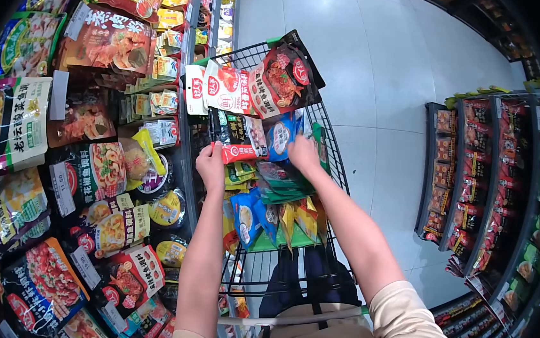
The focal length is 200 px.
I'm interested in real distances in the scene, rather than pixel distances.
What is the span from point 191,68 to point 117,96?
0.401 metres

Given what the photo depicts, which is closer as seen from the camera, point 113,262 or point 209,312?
point 209,312

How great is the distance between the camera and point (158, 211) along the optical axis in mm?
695

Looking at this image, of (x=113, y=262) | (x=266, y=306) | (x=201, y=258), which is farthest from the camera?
(x=266, y=306)

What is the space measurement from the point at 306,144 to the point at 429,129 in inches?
50.40

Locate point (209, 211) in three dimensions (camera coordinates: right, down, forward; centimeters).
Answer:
(-13.4, 9.3, 41.7)

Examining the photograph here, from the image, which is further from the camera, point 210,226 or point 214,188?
point 214,188

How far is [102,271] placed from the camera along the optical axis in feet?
1.128

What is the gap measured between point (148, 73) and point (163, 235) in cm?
63.3

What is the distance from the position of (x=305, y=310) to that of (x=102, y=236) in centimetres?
64.0

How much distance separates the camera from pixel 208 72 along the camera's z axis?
0.549 metres

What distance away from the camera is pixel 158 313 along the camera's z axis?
0.596 meters

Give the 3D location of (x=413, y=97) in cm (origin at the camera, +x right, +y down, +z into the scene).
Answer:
(114.5, -59.0, 118.0)

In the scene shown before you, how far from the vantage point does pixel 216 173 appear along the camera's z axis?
45.5 centimetres

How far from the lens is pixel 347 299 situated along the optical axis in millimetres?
470

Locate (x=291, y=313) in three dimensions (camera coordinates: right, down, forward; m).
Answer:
(0.075, 0.460, 0.501)

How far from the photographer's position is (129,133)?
64.6cm

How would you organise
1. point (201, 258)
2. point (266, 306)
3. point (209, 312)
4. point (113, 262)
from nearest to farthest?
1. point (209, 312)
2. point (201, 258)
3. point (113, 262)
4. point (266, 306)

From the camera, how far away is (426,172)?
1.140 m

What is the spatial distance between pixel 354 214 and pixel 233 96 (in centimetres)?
50.2

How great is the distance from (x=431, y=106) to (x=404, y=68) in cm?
36.5

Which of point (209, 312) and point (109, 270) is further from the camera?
point (109, 270)

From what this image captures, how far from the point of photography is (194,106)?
0.529 meters
